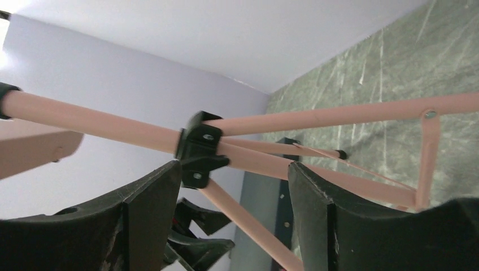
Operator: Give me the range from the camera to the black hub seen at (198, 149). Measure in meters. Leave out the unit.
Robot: 0.181
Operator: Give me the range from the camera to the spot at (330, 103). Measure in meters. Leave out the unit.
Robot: 0.532
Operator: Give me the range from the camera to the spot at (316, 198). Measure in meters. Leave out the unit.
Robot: 0.092
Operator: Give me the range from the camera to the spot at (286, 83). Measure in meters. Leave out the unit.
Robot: 0.810
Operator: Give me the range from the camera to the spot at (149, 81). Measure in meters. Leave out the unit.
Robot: 0.854
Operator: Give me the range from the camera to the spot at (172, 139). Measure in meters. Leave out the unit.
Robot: 0.187
